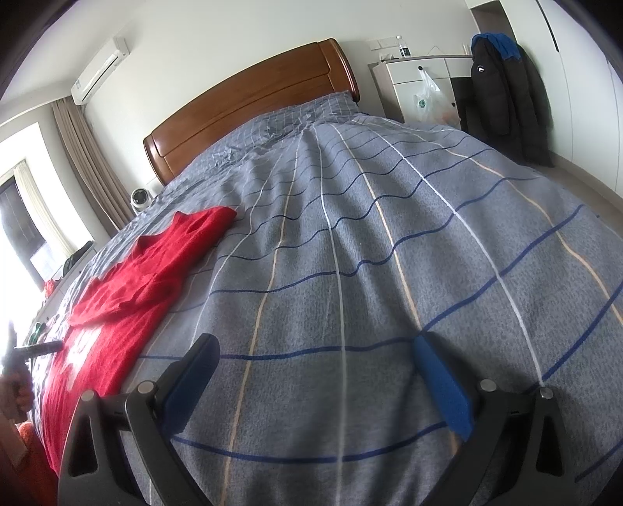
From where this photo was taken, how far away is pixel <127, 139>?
1535 mm
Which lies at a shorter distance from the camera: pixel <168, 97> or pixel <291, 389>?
pixel <291, 389>
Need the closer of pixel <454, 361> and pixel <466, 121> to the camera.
pixel <454, 361>
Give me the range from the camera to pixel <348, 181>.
210 mm
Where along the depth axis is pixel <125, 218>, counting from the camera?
1881 mm
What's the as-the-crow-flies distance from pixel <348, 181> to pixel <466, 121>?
1653 mm
